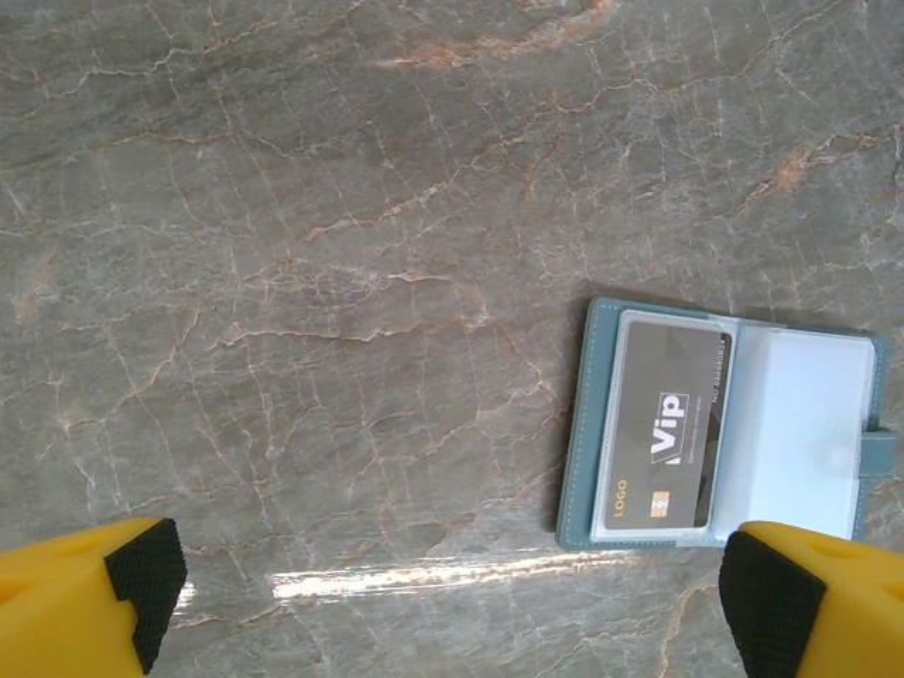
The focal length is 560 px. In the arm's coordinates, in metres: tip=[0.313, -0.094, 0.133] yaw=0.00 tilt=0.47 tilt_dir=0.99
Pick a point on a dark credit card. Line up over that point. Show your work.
Dark credit card: pixel (675, 366)
Spot straight below the gripper: (369, 412)
Error right in the image ≈ 0.125 m
Error up in the image ≈ 0.013 m
Image right, in the arm's axes = (cos(yaw), sin(yaw)) = (cos(0.00), sin(0.00)) = (1.000, 0.000)
Image up, in the arm's axes = (-sin(yaw), cos(yaw)) = (0.000, 1.000)
Move = error right × image right + error up × image up = 0.125 × (1.000, 0.000) + 0.013 × (0.000, 1.000) = (0.125, 0.013) m
Target = tip + move = (0.313, -0.094) + (0.125, 0.013) = (0.438, -0.081) m
Length of the move = √(0.125² + 0.013²) = 0.126 m
Lined up before the move (within 0.02 m)? 0.126 ≥ 0.02, so no
